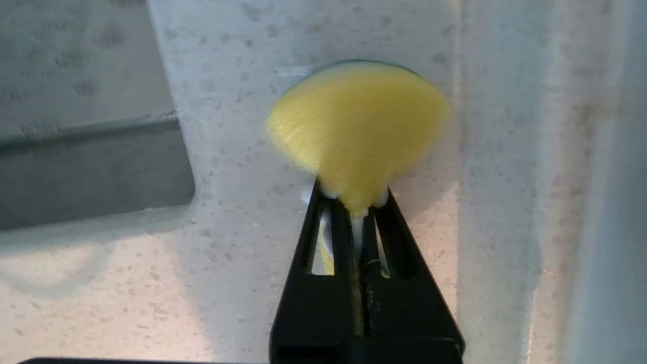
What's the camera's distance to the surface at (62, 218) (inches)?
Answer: 5.0 in
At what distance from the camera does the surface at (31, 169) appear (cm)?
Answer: 12.2 cm
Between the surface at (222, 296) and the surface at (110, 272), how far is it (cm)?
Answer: 4.5 cm
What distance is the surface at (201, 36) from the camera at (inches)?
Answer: 4.4 in
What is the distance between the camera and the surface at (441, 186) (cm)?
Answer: 13.8 cm
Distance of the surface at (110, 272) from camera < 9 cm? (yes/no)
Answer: no
